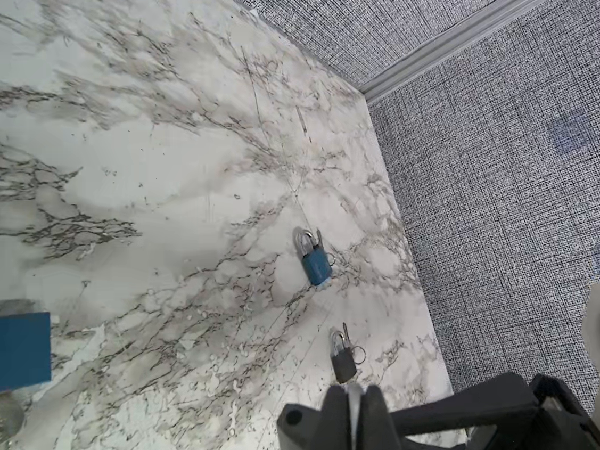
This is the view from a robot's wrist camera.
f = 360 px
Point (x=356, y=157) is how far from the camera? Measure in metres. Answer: I'd estimate 0.66 m.
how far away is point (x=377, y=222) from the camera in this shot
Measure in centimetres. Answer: Point (x=377, y=222) sits about 63 cm away.
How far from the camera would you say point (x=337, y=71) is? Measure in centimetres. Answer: That's 76 cm.
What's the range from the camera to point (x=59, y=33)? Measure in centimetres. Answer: Close to 29 cm.
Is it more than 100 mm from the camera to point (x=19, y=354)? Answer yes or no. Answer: yes
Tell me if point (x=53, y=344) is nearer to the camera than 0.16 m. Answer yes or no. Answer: no
